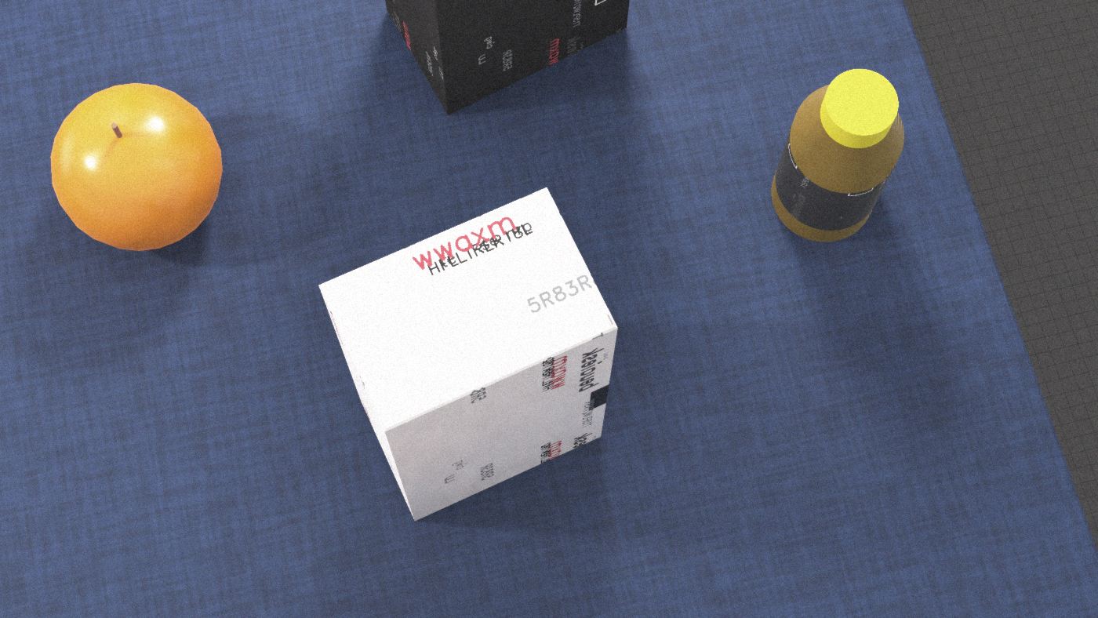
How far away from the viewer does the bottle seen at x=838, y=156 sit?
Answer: 70.6 cm
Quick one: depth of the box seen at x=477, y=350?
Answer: 59.5 cm
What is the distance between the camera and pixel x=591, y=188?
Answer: 78.7 cm
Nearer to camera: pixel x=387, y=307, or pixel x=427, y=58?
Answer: Pixel x=387, y=307
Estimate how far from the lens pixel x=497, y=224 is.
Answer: 61.1 cm
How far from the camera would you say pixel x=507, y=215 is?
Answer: 61.2 cm
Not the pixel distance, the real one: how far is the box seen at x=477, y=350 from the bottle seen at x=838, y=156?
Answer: 20.0 cm
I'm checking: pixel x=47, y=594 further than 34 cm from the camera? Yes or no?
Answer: Yes
